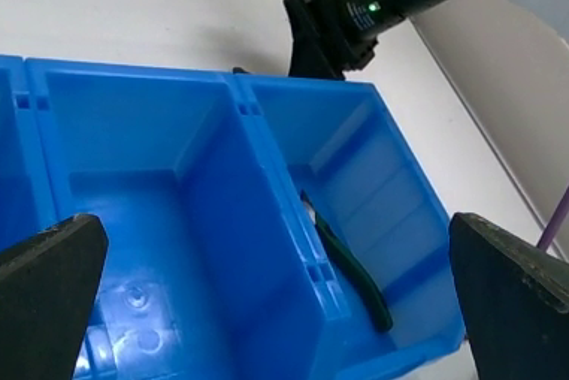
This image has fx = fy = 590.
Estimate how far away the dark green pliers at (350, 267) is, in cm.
53.8
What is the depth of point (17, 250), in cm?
11.5
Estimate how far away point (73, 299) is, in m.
0.13
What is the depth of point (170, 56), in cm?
59.3
